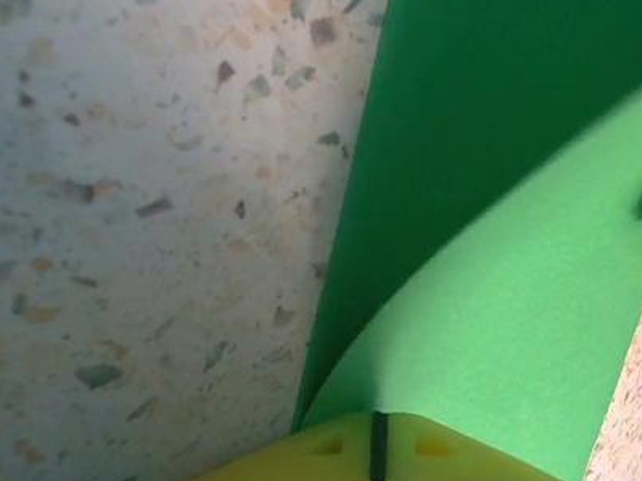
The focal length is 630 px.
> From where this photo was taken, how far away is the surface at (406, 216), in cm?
8.0
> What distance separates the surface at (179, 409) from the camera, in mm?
71
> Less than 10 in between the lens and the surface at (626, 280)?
yes
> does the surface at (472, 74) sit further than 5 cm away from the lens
yes
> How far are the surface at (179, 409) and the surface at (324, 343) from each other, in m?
0.020
